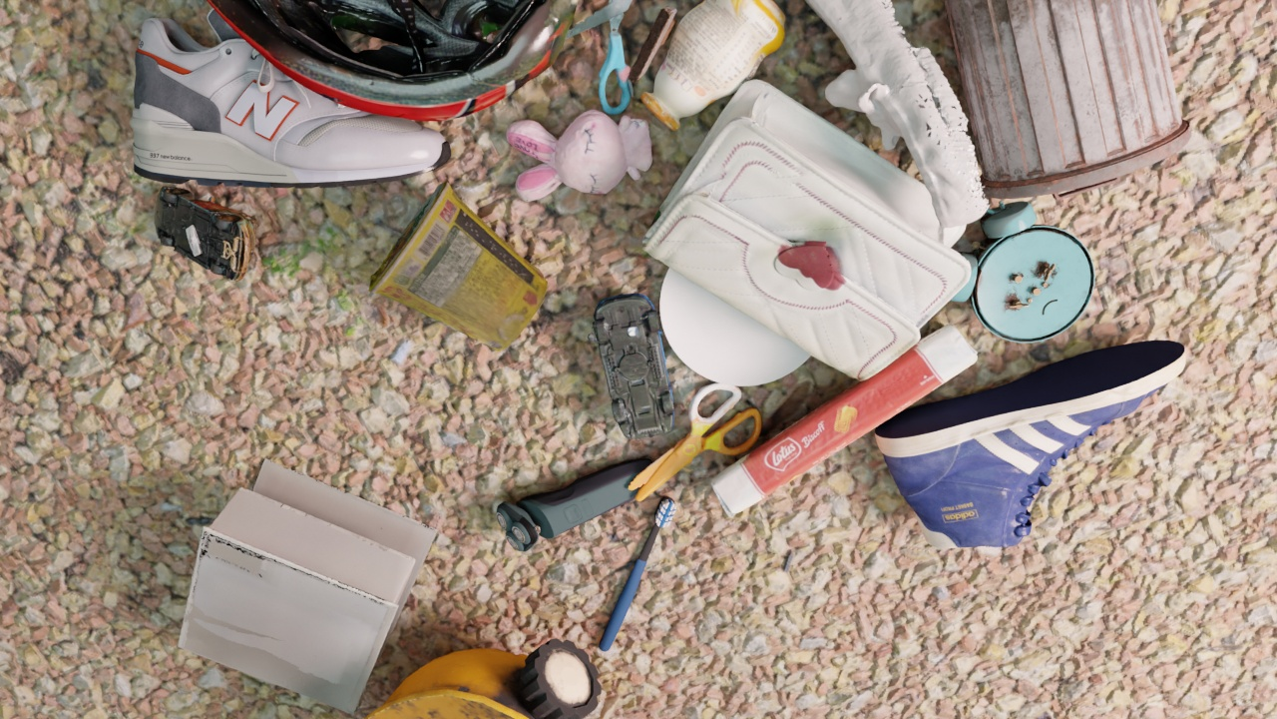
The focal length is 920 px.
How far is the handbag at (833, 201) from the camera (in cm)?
64.8
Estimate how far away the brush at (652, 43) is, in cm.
60.1
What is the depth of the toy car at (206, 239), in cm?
70.9
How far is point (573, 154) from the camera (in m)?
0.653
